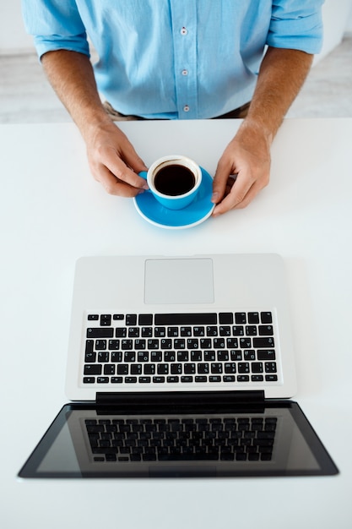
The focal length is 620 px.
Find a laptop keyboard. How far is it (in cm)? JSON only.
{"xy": [180, 348], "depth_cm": 87.1}
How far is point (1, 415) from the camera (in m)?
0.860
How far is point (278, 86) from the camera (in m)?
1.088
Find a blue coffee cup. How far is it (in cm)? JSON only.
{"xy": [174, 181], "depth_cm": 95.8}
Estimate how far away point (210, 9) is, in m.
1.059
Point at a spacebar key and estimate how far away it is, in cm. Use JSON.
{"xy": [186, 319], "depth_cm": 88.7}
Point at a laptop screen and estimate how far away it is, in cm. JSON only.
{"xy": [181, 442], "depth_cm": 80.8}
